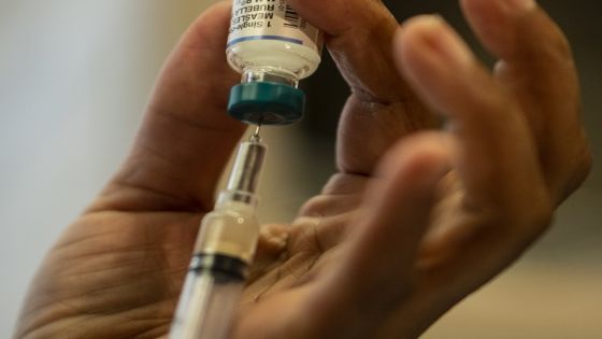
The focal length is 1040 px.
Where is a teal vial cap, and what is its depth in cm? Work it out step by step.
Location: (267, 103)
Edge pixels: (228, 101), (304, 104)
Apparent size = sqrt((304 - 228)**2 + (104 - 101)**2) = 76 px
True size ~ 1.4 cm
Depth = focal length * true size / apparent size = 1040 * 1.4 / 76 = 19.2 cm
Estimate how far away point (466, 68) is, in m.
0.15
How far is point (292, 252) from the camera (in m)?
0.22
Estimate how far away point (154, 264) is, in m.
0.23
